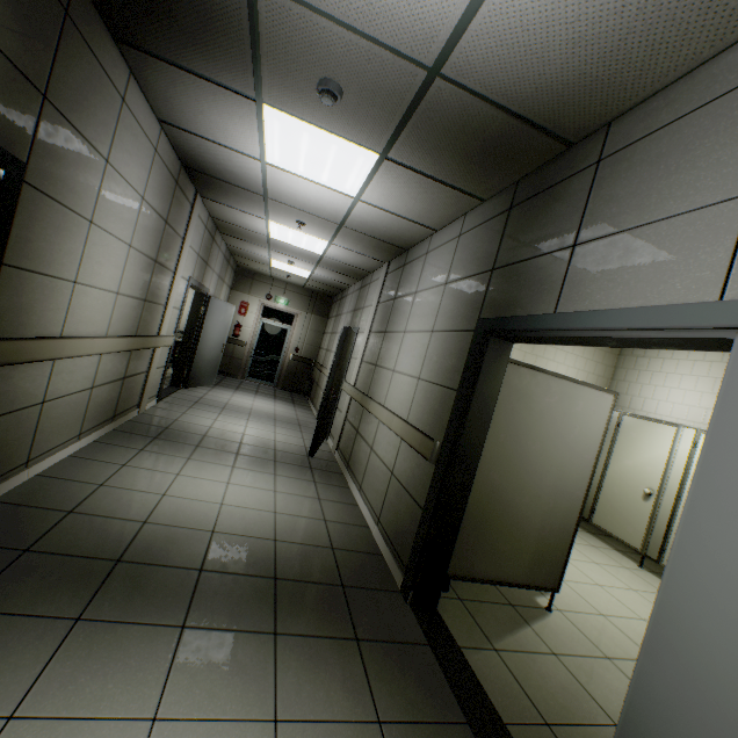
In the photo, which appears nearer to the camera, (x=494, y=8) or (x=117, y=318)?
(x=494, y=8)

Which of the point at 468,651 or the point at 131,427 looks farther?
the point at 131,427

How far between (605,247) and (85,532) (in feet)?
12.0

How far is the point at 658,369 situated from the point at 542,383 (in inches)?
203

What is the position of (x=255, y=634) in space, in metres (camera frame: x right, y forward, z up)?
(-0.64, 2.09, -1.49)

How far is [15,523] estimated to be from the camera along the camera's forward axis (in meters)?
2.43

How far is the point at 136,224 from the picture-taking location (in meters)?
3.68

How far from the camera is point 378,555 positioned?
3.33 m

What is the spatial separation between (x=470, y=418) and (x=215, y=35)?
2925 mm

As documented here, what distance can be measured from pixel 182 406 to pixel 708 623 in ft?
22.5

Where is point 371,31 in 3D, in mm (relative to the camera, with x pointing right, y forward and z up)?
(16, 1913, 1738)

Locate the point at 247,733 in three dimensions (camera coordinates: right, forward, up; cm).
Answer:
(-51, 157, -154)

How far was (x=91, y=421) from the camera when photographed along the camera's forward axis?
3898mm

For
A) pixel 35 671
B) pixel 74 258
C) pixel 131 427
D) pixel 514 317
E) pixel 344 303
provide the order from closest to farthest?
pixel 35 671
pixel 514 317
pixel 74 258
pixel 131 427
pixel 344 303

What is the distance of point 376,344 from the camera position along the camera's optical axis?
5.52m

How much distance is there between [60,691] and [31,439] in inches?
82.2

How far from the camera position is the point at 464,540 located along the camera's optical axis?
2932mm

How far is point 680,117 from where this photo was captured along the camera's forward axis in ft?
5.46

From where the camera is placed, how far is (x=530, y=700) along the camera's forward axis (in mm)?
2176

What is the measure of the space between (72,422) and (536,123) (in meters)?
4.46

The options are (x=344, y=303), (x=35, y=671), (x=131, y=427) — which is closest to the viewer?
(x=35, y=671)

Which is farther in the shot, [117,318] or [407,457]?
[117,318]

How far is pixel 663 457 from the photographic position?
4.98m
